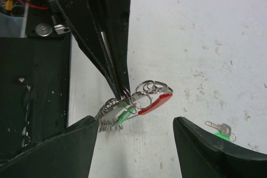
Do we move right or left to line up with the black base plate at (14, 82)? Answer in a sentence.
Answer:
Aligning the TCP with the black base plate at (14, 82) requires a shift to the left.
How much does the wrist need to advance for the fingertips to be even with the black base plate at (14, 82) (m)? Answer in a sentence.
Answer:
Only counting the approach direction, the black base plate at (14, 82) is forward of the fingertip plane by 0.139 m.
